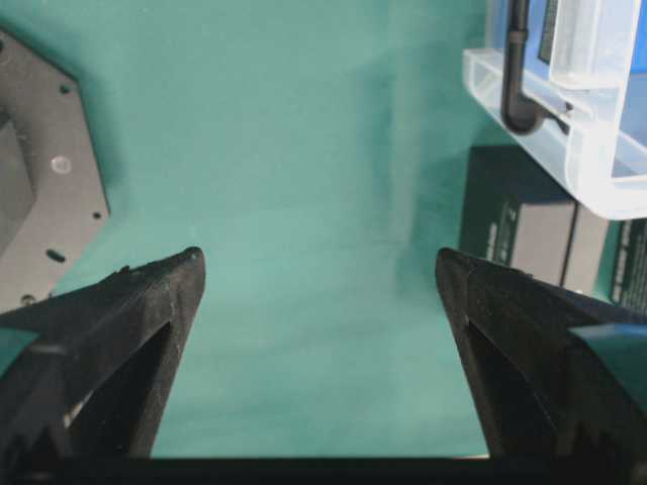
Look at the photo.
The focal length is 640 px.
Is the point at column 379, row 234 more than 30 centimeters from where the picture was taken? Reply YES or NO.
YES
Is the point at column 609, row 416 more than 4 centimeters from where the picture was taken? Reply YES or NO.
YES
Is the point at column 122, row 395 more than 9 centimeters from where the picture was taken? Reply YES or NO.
YES
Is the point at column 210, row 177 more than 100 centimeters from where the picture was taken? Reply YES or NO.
NO
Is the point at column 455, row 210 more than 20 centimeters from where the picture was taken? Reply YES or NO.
YES
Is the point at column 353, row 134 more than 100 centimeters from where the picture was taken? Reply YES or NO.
NO
